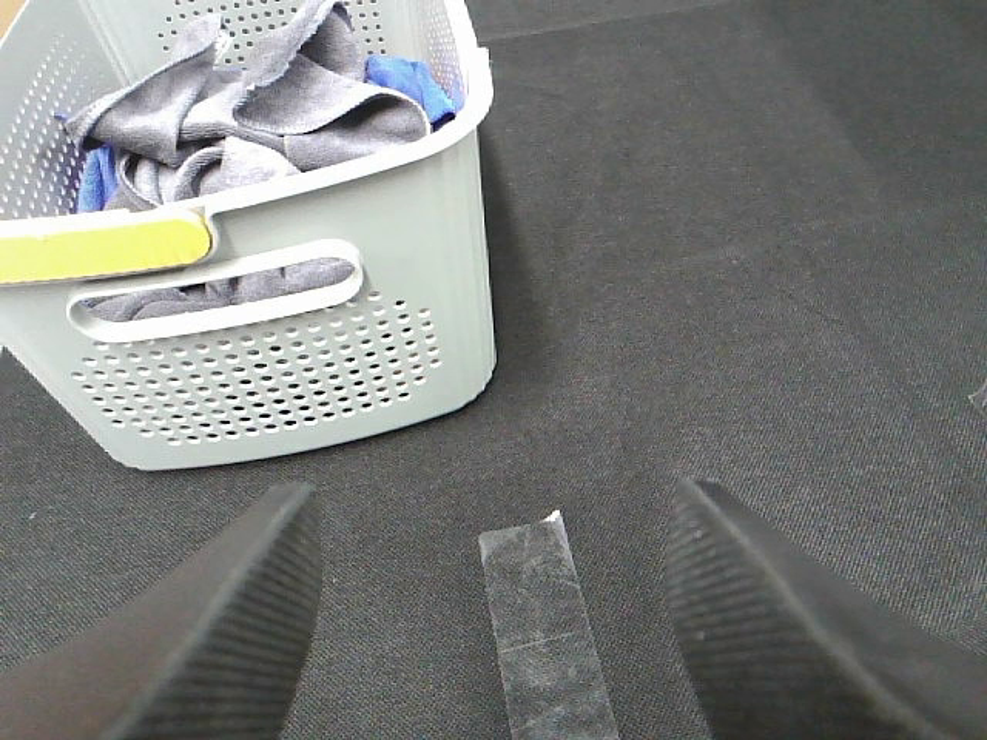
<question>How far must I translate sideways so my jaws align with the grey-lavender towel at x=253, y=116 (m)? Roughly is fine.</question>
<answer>0.14m to the left</answer>
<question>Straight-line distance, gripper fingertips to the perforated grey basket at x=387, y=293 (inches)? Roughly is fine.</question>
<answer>9in</answer>
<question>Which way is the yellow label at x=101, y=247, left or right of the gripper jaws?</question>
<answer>left</answer>
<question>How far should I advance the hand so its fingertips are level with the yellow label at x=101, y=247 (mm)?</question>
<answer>182mm</answer>
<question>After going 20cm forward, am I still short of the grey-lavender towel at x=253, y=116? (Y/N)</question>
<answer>Y</answer>
